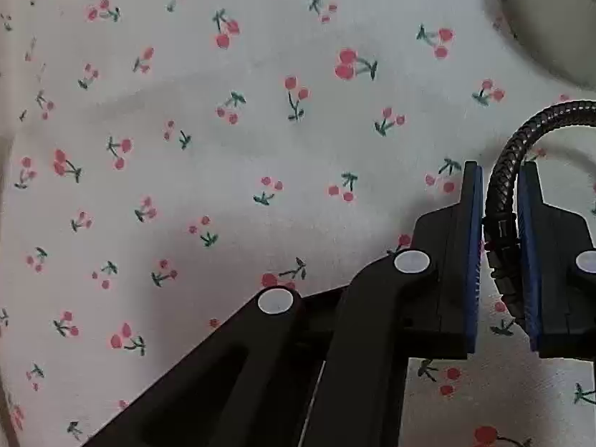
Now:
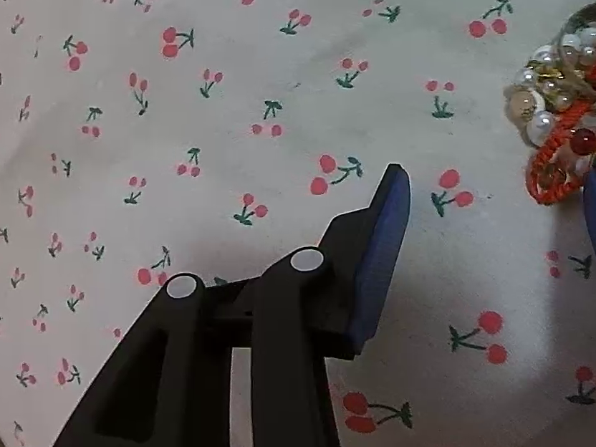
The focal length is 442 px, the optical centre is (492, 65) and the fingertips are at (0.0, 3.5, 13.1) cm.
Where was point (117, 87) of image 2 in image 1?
[271, 83]
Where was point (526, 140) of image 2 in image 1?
out of view
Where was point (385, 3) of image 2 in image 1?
[569, 100]
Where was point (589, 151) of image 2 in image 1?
out of view
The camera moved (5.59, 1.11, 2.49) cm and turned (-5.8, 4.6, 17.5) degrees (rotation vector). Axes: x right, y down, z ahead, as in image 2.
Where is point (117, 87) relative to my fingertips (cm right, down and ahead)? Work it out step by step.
In image 1: (271, 83)
Lens distortion: too large to triangulate
Depth by eye ≈ 13.3 cm
Right of the camera ≈ -15.4 cm
Down from the camera ≈ 0.9 cm
From the fingertips = (right, down, depth) - fingertips = (-15.4, 0.9, 13.3) - (0.0, 3.5, 13.1) = (-15.4, -2.6, 0.2) cm
Between the fingers? no
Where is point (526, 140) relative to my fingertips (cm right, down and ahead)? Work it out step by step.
In image 1: out of view, so can't triangulate
Depth by eye ≈ 13.6 cm
Right of the camera = (x - centre x) · depth / focal length = (526 - 492) · 13.6 / 442 = 1.0 cm
Down from the camera = (y - centre y) · depth / focal length = (140 - 65) · 13.6 / 442 = 2.3 cm
From the fingertips = (right, down, depth) - fingertips = (1.0, 2.3, 13.6) - (0.0, 3.5, 13.1) = (1.0, -1.2, 0.5) cm
Between the fingers? maybe
